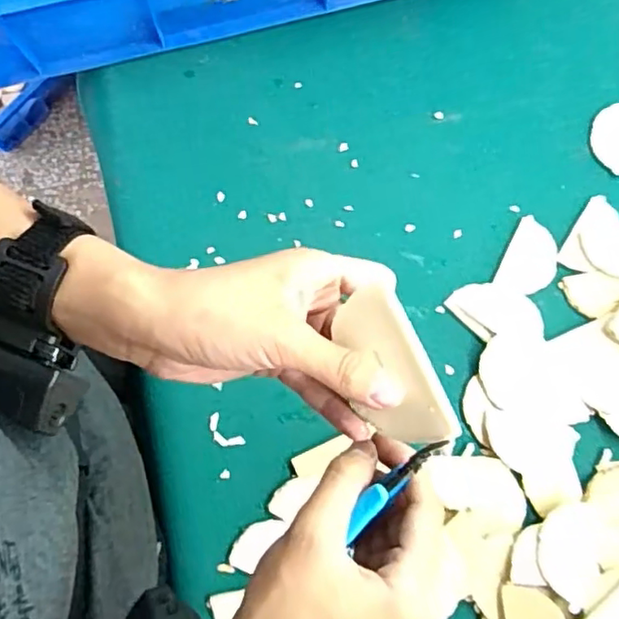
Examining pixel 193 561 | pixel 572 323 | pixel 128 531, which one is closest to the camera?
pixel 128 531

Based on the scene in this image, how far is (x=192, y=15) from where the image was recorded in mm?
517

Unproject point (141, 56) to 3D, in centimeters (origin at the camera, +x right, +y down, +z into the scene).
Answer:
(-16.4, -24.6, 54.0)

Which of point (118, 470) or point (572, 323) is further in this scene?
point (572, 323)

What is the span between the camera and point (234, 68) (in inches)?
21.63

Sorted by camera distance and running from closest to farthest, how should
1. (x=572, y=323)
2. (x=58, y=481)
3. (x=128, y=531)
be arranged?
1. (x=58, y=481)
2. (x=128, y=531)
3. (x=572, y=323)

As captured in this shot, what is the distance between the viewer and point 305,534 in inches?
10.02

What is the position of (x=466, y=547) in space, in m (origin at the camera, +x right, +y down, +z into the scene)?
(0.117, 0.177, 0.490)

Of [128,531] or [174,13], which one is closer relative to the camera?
[128,531]

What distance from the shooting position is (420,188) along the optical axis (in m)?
0.547

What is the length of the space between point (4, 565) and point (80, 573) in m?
0.124

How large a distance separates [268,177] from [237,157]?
0.115 feet

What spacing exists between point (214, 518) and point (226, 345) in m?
0.284

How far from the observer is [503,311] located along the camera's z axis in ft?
1.727

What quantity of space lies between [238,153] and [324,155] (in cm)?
8.1

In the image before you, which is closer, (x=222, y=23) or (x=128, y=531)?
(x=128, y=531)

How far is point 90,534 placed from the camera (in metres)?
0.353

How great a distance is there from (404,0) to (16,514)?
1.780 ft

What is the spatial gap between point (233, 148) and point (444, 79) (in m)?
0.215

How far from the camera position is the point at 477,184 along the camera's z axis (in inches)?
21.66

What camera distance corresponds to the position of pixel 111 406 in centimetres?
41.2

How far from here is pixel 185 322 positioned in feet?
0.812

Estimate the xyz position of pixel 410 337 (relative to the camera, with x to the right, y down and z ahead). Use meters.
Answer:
(0.042, 0.010, 0.262)
